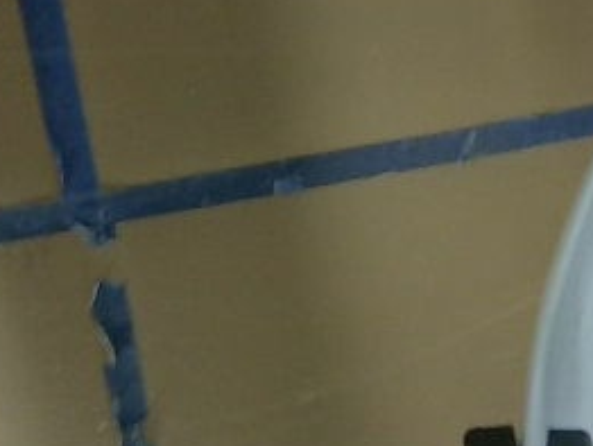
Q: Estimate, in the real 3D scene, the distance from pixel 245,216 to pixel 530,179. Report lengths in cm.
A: 8.3
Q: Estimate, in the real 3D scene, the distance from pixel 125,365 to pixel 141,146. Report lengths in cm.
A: 6.6
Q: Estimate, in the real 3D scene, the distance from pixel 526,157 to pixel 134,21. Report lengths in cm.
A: 11.6
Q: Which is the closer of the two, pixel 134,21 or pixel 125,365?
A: pixel 134,21
